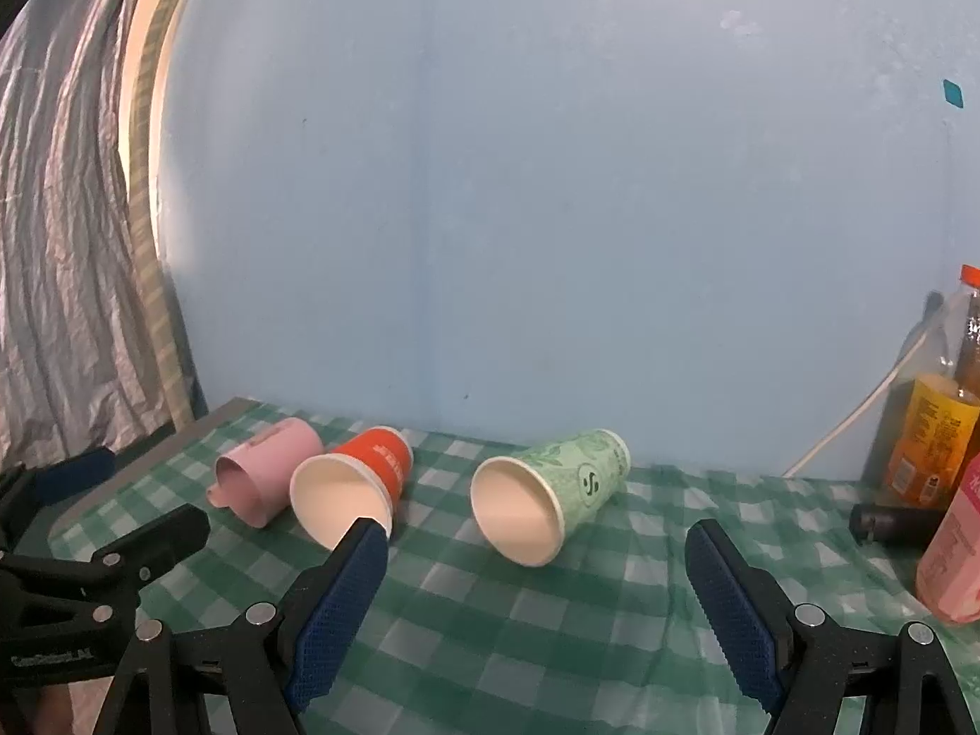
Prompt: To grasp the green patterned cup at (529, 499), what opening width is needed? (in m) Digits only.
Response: 0.067

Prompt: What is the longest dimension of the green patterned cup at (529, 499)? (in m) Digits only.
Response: 0.126

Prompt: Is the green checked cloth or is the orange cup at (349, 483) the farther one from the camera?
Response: orange cup

